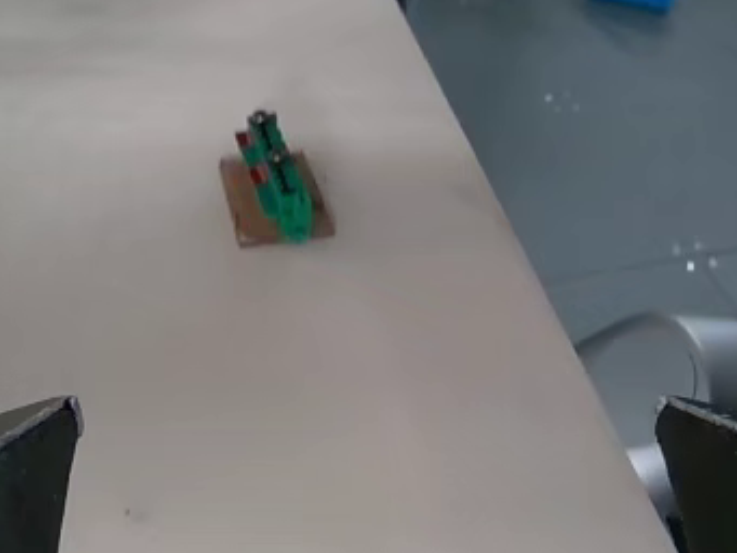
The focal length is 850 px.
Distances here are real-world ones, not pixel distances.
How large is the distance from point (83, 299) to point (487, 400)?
0.11m

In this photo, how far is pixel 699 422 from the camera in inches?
3.65

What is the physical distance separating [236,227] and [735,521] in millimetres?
187

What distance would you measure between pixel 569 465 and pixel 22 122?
8.22 inches

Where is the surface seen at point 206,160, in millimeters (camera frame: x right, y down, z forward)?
(-53, -37, 276)

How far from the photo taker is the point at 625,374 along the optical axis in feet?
1.28

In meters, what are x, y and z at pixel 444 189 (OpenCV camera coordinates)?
(0.023, -0.027, 0.274)

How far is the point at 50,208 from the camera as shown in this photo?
9.99 inches

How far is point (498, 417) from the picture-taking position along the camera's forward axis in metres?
0.21

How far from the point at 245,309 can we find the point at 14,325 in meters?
0.06

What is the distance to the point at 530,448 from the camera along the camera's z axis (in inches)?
7.92

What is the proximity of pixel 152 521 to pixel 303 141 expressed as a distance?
0.15m

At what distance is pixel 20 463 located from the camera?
0.08 meters

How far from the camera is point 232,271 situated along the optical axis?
0.786 ft

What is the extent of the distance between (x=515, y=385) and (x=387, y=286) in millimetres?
47

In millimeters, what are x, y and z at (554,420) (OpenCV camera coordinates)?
(45, 35, 208)

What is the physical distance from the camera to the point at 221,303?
9.04 inches

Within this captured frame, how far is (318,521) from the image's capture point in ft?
0.59
